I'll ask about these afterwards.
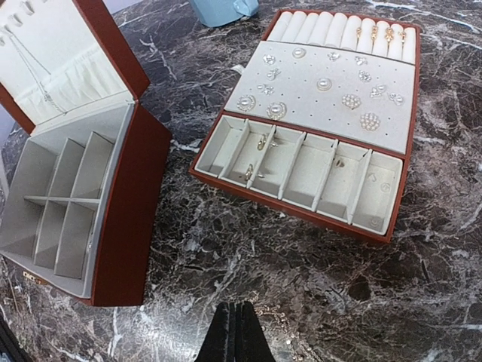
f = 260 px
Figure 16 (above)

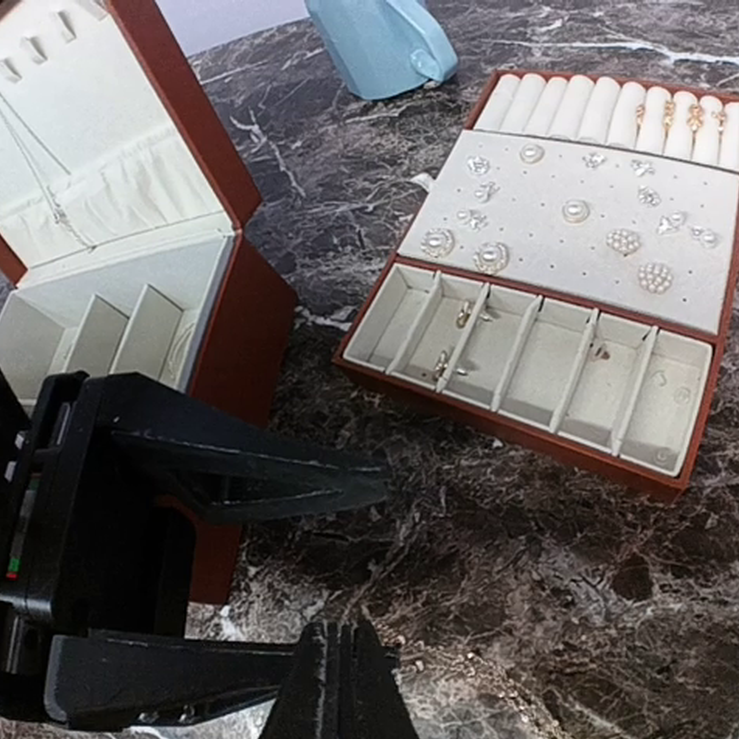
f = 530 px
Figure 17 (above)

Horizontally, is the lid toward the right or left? Left
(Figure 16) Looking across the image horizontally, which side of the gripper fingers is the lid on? Left
